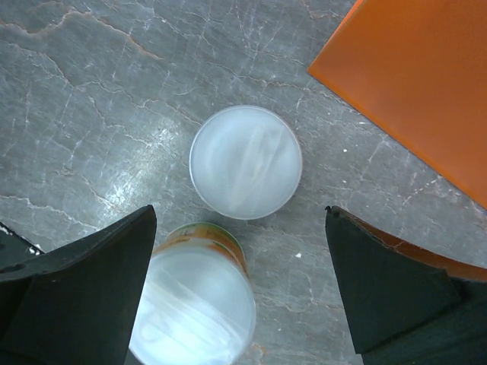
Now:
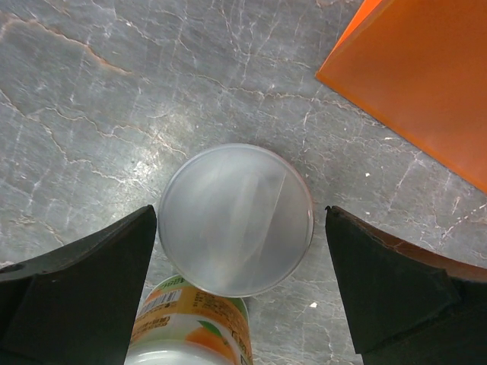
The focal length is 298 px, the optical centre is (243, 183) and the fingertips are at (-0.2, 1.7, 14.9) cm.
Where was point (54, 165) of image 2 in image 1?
[94, 128]
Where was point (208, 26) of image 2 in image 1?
[226, 27]
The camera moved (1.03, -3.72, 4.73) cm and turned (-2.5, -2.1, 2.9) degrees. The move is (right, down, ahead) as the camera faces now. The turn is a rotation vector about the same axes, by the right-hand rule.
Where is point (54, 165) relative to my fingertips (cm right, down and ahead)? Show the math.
Match in image 1: (94, 128)
Lens distortion: small
Corrected for the turn = (94, 128) rotated by (2.5, 2.1, -2.9) degrees = (103, 123)
Parallax in x = 103 - 54 = 49 px
Pixels from centre = 103 - 243 = -140 px
Depth = (focal length · move right - pixels from centre · move ahead) / parallax = (298 · 1.03 - (-140) · 4.73) / 49 = (306.94 - (-662.2)) / 49 = 969.14 / 49 = 19.8 cm
Right of the camera = (x - centre x) · depth / focal length = (54 - 243) · 19.8 / 298 = -12.6 cm
Down from the camera = (y - centre y) · depth / focal length = (165 - 183) · 19.8 / 298 = -1.2 cm
From the fingertips = (right, down, depth) - fingertips = (-12.6, -1.2, 19.8) - (-0.2, 1.7, 14.9) = (-12.4, -2.9, 4.9) cm
If I closed now, would that point be between the fingertips? no
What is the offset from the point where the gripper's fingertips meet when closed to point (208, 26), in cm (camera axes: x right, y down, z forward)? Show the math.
Match in image 1: (226, 27)
Lens distortion: small
Corrected for the turn = (226, 27) rotated by (2.5, 2.1, -2.9) degrees = (228, 11)
Parallax in x = 228 - 208 = 20 px
Pixels from centre = 228 - 243 = -15 px
Depth = (focal length · move right - pixels from centre · move ahead) / parallax = (298 · 1.03 - (-15) · 4.73) / 20 = (306.94 - (-70.95)) / 20 = 377.89 / 20 = 18.9 cm
Right of the camera = (x - centre x) · depth / focal length = (208 - 243) · 18.9 / 298 = -2.2 cm
Down from the camera = (y - centre y) · depth / focal length = (26 - 183) · 18.9 / 298 = -10.0 cm
From the fingertips = (right, down, depth) - fingertips = (-2.2, -10.0, 18.9) - (-0.2, 1.7, 14.9) = (-2.0, -11.7, 4.0) cm
If I closed now, would that point be between the fingertips? no
